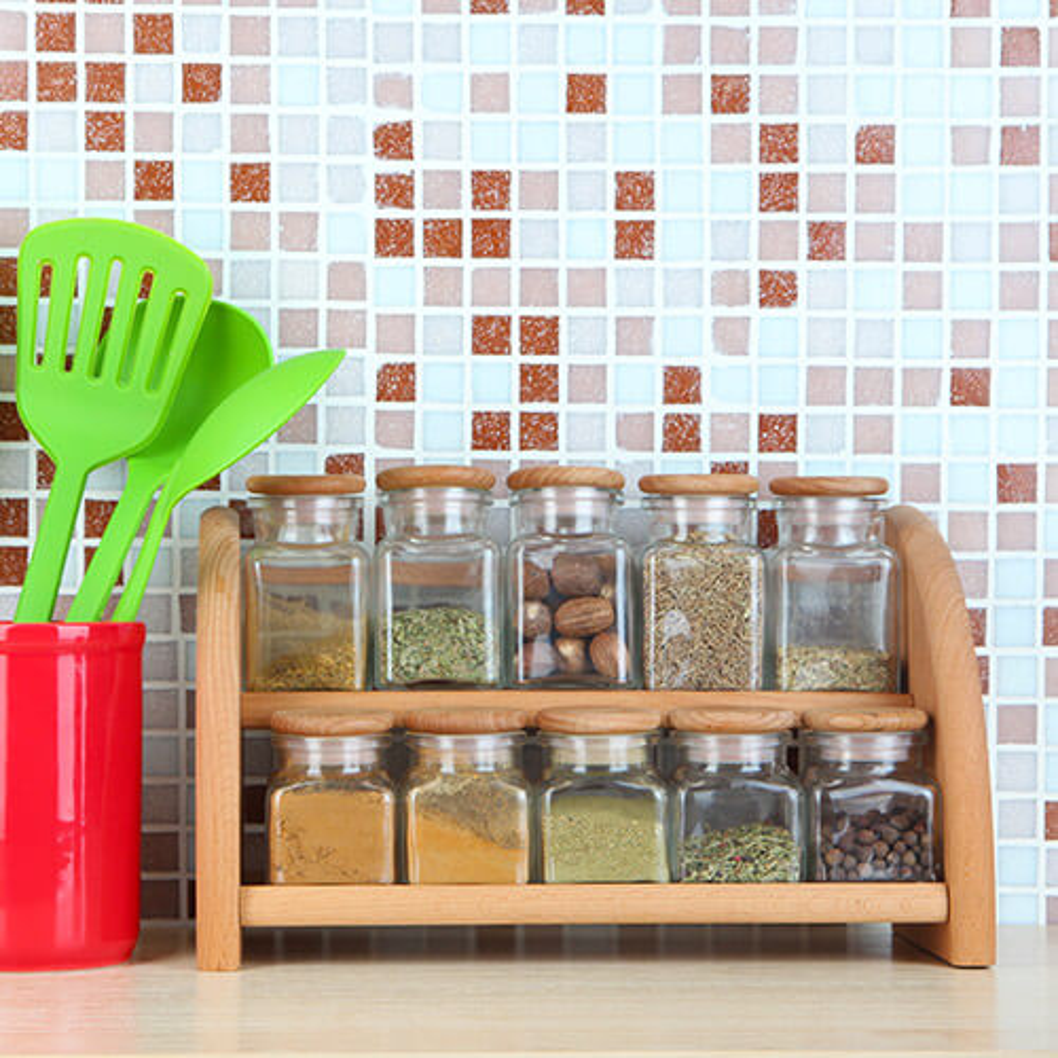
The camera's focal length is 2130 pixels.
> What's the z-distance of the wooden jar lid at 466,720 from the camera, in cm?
91.6 cm
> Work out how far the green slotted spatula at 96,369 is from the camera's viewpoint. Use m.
0.981 m
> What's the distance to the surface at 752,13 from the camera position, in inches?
40.7 in
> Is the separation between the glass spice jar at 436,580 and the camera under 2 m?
Yes
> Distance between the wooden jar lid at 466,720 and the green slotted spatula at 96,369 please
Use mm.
242 mm
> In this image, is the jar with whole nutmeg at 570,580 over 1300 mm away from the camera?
No
